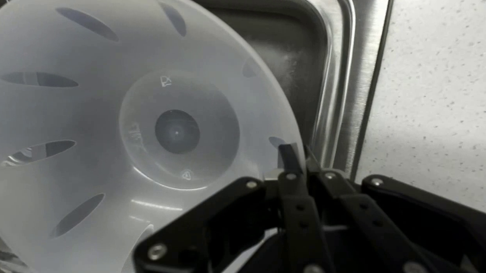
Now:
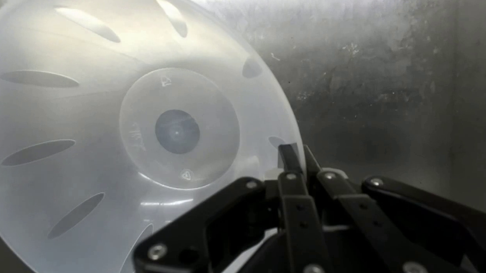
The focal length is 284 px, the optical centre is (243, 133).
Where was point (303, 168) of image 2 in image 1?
on the gripper
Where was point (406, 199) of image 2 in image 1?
on the gripper
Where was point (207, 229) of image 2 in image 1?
on the gripper
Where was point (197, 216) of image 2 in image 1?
on the gripper
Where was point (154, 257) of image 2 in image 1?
on the gripper
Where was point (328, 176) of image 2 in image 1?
on the gripper
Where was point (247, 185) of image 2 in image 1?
on the gripper
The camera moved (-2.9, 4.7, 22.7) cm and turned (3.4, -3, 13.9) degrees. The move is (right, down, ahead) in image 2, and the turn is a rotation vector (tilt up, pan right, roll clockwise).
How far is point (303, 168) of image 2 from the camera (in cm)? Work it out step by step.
Same point in image 1: it moves with the camera, so can't triangulate
Depth ≈ 14.2 cm
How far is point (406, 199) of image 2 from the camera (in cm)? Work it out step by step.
Same point in image 1: it moves with the camera, so can't triangulate
Depth ≈ 10.9 cm
